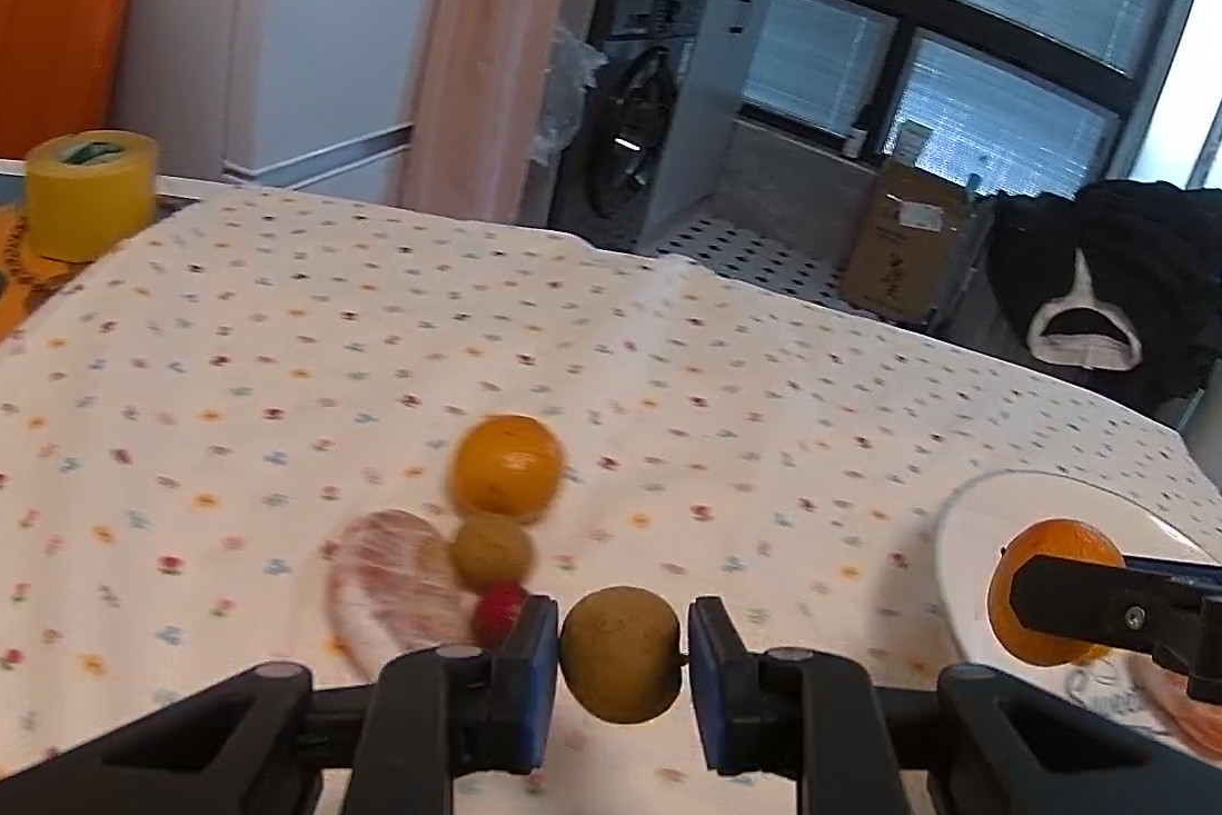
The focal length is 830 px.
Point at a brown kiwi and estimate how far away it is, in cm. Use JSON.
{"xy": [621, 654], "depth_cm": 13.8}
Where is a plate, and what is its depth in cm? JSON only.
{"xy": [970, 522], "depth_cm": 30.5}
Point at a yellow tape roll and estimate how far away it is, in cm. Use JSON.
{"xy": [88, 194], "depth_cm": 34.9}
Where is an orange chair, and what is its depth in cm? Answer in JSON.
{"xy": [3, 33], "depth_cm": 71.9}
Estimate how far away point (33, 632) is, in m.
0.19
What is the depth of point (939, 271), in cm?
237.1
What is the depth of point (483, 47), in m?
1.09
